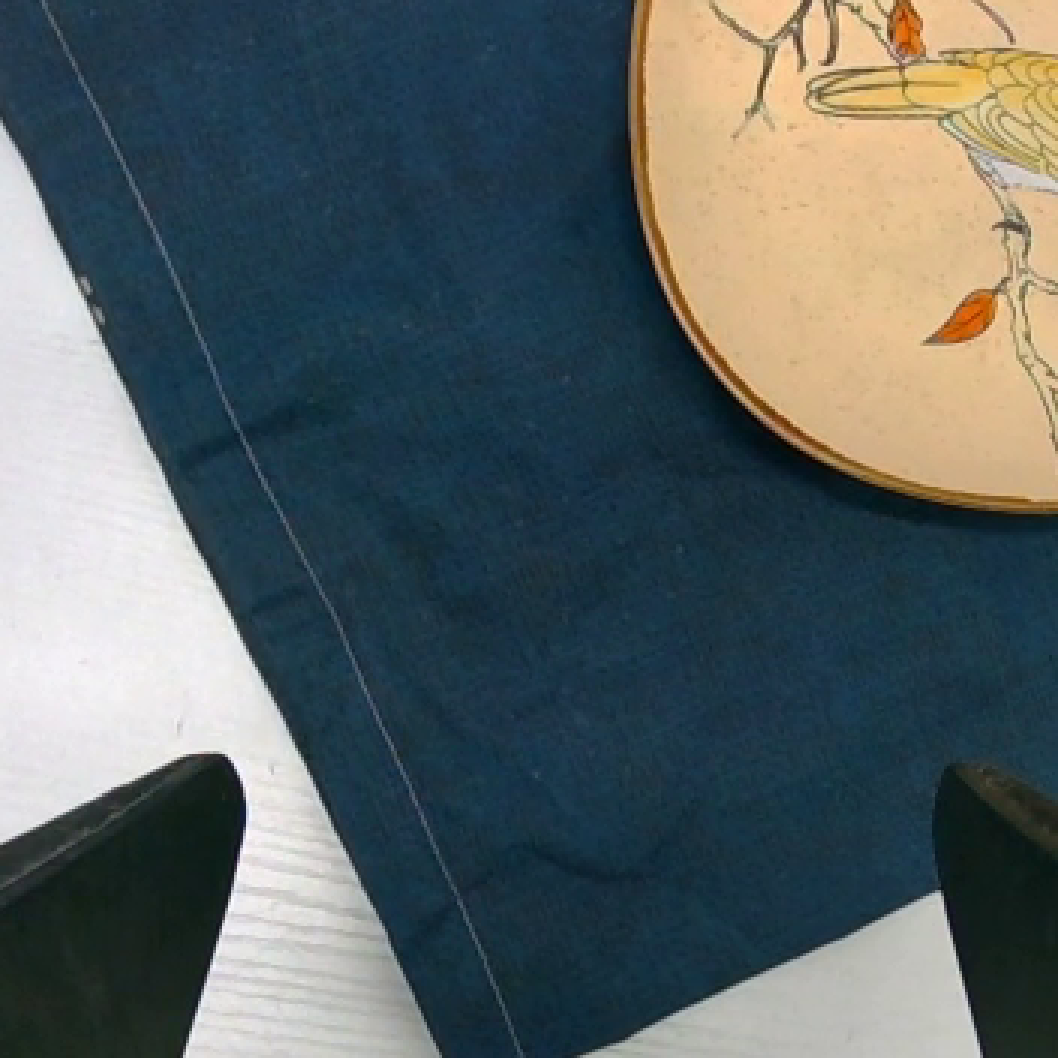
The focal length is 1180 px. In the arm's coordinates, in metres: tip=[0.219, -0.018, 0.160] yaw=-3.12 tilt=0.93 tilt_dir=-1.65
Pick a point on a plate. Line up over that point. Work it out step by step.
Plate: pixel (1014, 196)
Where the gripper would land: (532, 739)
Offset right in the image ≈ 0.121 m
Offset up in the image ≈ 0.140 m
Image right, in the arm's axes = (cos(yaw), sin(yaw)) = (cos(-3.12), sin(-3.12)) = (-1.000, -0.022)
Image up, in the arm's axes = (-sin(yaw), cos(yaw)) = (0.022, -1.000)
Move = offset right × image right + offset up × image up = 0.121 × (-1.000, -0.022) + 0.140 × (0.022, -1.000) = (-0.118, -0.143) m
New position = tip + move = (0.219, -0.018) + (-0.118, -0.143) = (0.101, -0.161) m
Distance to move = √((-0.118)² + (-0.143)²) = 0.185 m
Lined up to begin with (within 0.02 m)? 0.185 ≥ 0.02, so no
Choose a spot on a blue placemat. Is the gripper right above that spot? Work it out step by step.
Blue placemat: pixel (626, 677)
Where the gripper would land: (532, 739)
Offset right in the image ≈ 0.023 m
Offset up in the image ≈ 0.015 m
Image right, in the arm's axes = (cos(yaw), sin(yaw)) = (cos(-3.12), sin(-3.12)) = (-1.000, -0.022)
Image up, in the arm's axes = (-sin(yaw), cos(yaw)) = (0.022, -1.000)
Move = offset right × image right + offset up × image up = 0.023 × (-1.000, -0.022) + 0.015 × (0.022, -1.000) = (-0.023, -0.016) m
New position = tip + move = (0.219, -0.018) + (-0.023, -0.016) = (0.196, -0.034) m
Distance to move = √((-0.023)² + (-0.016)²) = 0.028 m
Lined up (within 0.02 m)? 0.028 ≥ 0.02, so no
